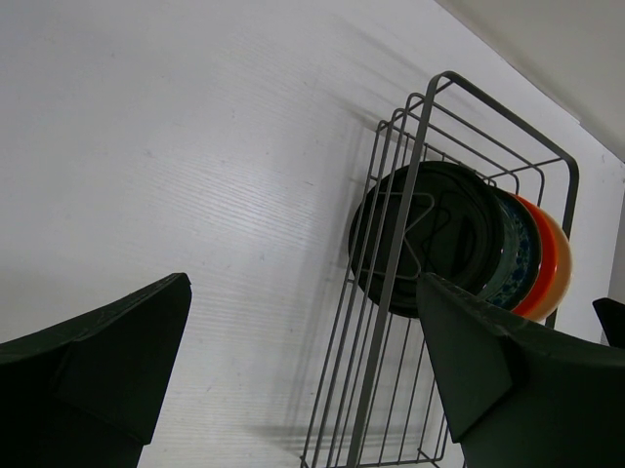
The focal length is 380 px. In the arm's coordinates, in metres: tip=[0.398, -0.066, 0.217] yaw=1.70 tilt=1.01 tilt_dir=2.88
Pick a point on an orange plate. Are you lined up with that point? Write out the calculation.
Orange plate: pixel (545, 278)
Spot straight below the gripper: (184, 260)
Error right in the image: about 0.294 m
Error up in the image: about -0.020 m
Image right, in the arm's axes = (cos(yaw), sin(yaw)) = (cos(1.70), sin(1.70)) = (-0.129, 0.992)
Image up, in the arm's axes = (-sin(yaw), cos(yaw)) = (-0.992, -0.129)
Move = error right * image right + error up * image up = 0.294 * (-0.129, 0.992) + (-0.020) * (-0.992, -0.129) = (-0.018, 0.294) m
Target = tip + move = (0.398, -0.066) + (-0.018, 0.294) = (0.380, 0.228) m
Distance to move = sqrt((-0.018)^2 + 0.294^2) = 0.295 m
Lined up (within 0.02 m)? 0.295 >= 0.02, so no
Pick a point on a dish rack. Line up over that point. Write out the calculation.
Dish rack: pixel (378, 416)
Spot straight below the gripper: (184, 260)
Error right in the image: about 0.219 m
Error up in the image: about -0.190 m
Image right, in the arm's axes = (cos(yaw), sin(yaw)) = (cos(1.70), sin(1.70)) = (-0.129, 0.992)
Image up, in the arm's axes = (-sin(yaw), cos(yaw)) = (-0.992, -0.129)
Move = error right * image right + error up * image up = 0.219 * (-0.129, 0.992) + (-0.190) * (-0.992, -0.129) = (0.160, 0.242) m
Target = tip + move = (0.398, -0.066) + (0.160, 0.242) = (0.558, 0.176) m
Distance to move = sqrt(0.160^2 + 0.242^2) = 0.290 m
Lined up before the move (within 0.02 m)? 0.290 >= 0.02, so no
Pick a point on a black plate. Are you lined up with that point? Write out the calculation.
Black plate: pixel (456, 241)
Spot straight below the gripper: (184, 260)
Error right in the image: about 0.213 m
Error up in the image: about 0.015 m
Image right, in the arm's axes = (cos(yaw), sin(yaw)) = (cos(1.70), sin(1.70)) = (-0.129, 0.992)
Image up, in the arm's axes = (-sin(yaw), cos(yaw)) = (-0.992, -0.129)
Move = error right * image right + error up * image up = 0.213 * (-0.129, 0.992) + 0.015 * (-0.992, -0.129) = (-0.042, 0.209) m
Target = tip + move = (0.398, -0.066) + (-0.042, 0.209) = (0.356, 0.143) m
Distance to move = sqrt((-0.042)^2 + 0.209^2) = 0.213 m
Lined up (within 0.02 m)? 0.213 >= 0.02, so no
